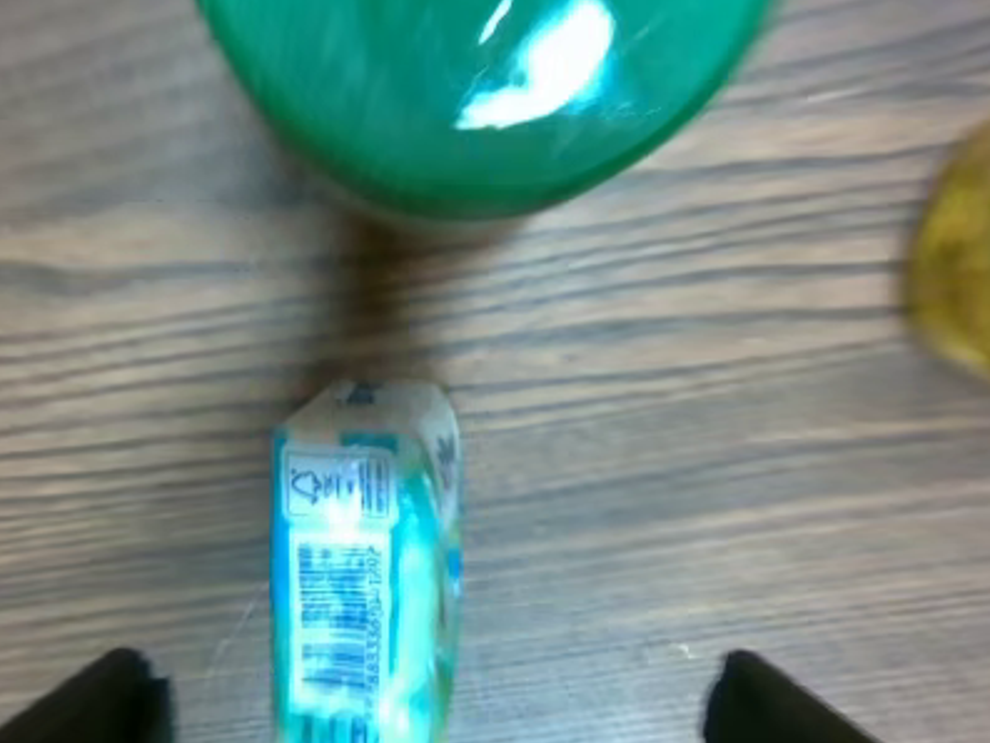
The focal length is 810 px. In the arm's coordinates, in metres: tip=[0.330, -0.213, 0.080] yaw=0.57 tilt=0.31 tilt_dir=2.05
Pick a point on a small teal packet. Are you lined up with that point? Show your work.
Small teal packet: pixel (367, 557)
Spot straight below the gripper: (399, 591)
Error right in the image: about -0.005 m
Error up in the image: about 0.005 m
Image right, in the arm's axes = (cos(yaw), sin(yaw)) = (cos(0.57), sin(0.57)) = (0.842, 0.540)
Image up, in the arm's axes = (-sin(yaw), cos(yaw)) = (-0.540, 0.842)
Move = error right * image right + error up * image up = -0.005 * (0.842, 0.540) + 0.005 * (-0.540, 0.842) = (-0.007, 0.002) m
Goal = tip + move = (0.330, -0.213) + (-0.007, 0.002) = (0.323, -0.211) m
Length of the move = sqrt((-0.007)^2 + 0.002^2) = 0.007 m
Lined up (within 0.02 m)? 0.007 < 0.02, so yes
